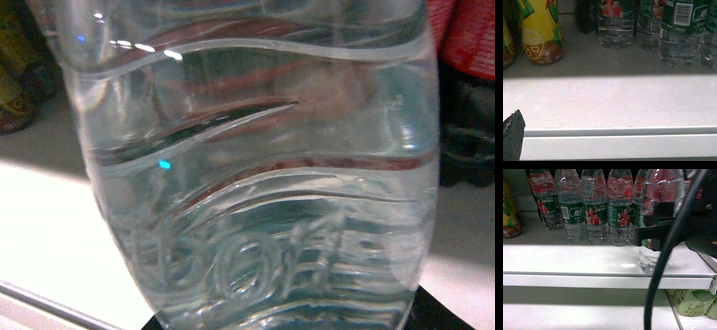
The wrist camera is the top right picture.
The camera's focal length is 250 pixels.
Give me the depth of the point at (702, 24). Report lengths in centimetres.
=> Looks like 36.4 cm.
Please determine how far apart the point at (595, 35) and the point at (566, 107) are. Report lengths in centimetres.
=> Just about 22.2 cm.
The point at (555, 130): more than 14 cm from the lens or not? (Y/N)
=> Y.
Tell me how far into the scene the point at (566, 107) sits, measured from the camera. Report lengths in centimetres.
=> It's 32.2 cm away.
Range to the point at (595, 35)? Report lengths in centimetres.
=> It's 50.4 cm away.
